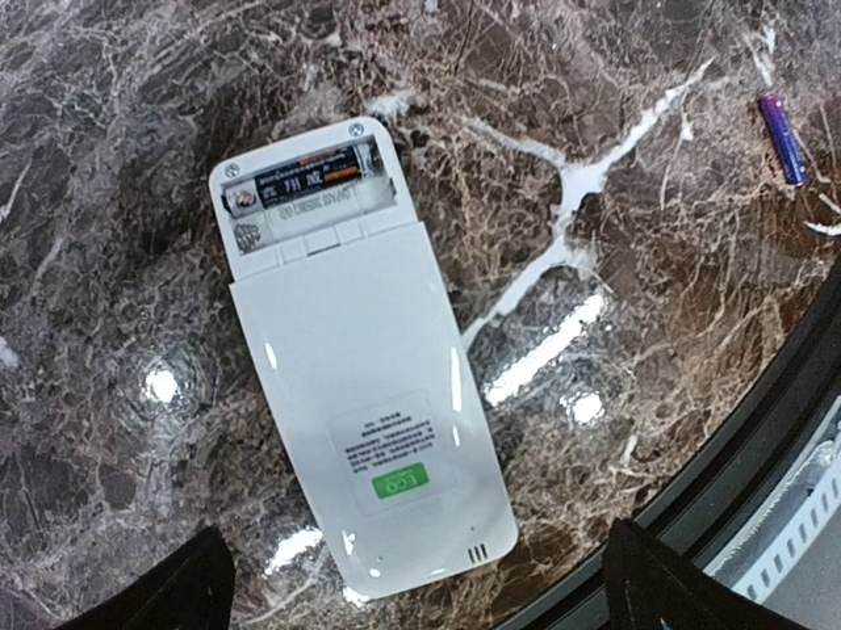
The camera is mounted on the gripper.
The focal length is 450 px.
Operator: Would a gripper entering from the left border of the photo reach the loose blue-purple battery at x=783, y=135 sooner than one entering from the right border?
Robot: no
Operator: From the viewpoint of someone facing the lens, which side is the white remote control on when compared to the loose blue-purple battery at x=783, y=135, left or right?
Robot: right
